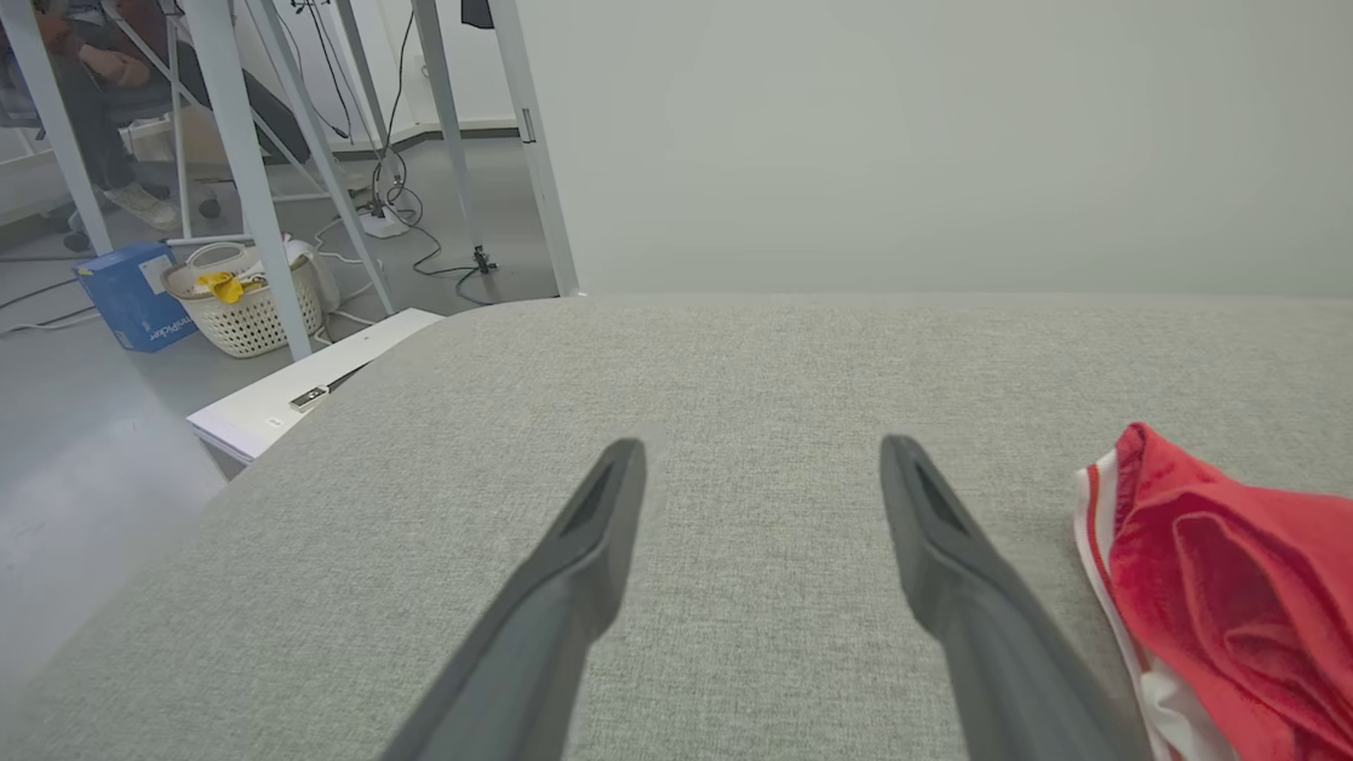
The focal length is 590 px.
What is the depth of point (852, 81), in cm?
47.1
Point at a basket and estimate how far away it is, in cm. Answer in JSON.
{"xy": [241, 325], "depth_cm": 113.9}
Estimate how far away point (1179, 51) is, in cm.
44.8
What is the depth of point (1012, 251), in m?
0.55
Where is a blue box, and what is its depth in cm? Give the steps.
Location: (144, 316)
Endpoints: (118, 250), (158, 349)
Apparent size = √((158 - 118)² + (349 - 250)²) = 107 px
Real size ≈ 21.4 cm
Distance = focal length × real size / apparent size = 590 × 21.4 / 107 = 118.0 cm
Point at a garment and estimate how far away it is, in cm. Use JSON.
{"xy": [1313, 604], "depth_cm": 13.9}
